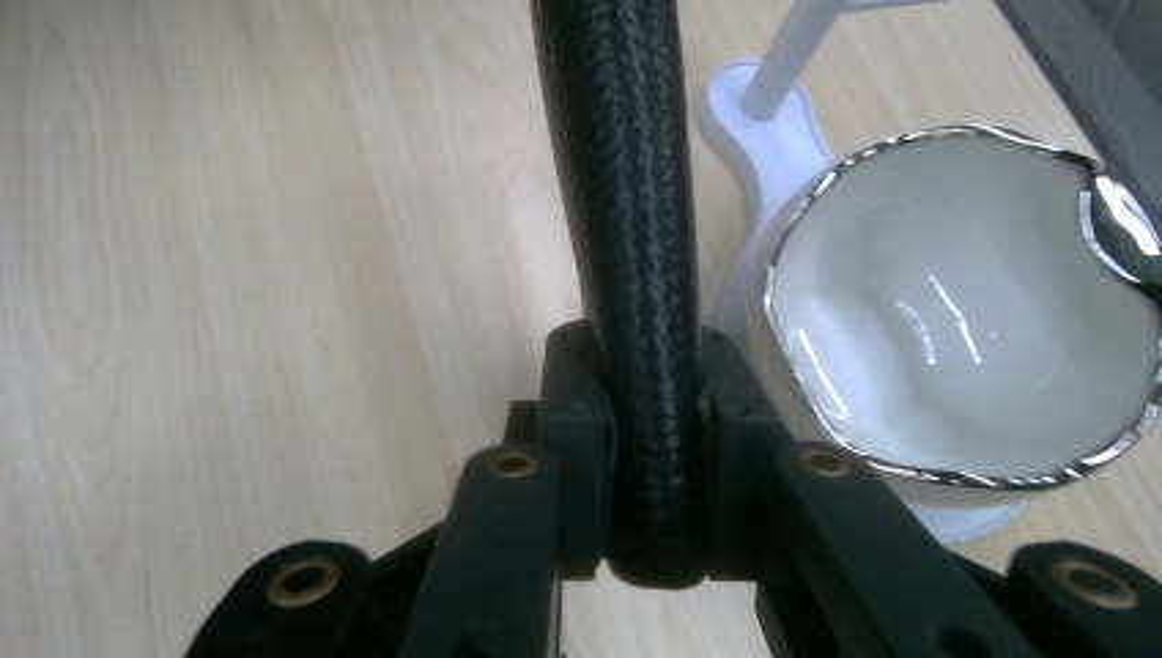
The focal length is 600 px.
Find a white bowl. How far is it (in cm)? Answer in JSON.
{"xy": [949, 327], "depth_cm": 24.7}
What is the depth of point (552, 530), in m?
0.060
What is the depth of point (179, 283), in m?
0.252
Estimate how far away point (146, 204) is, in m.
0.261
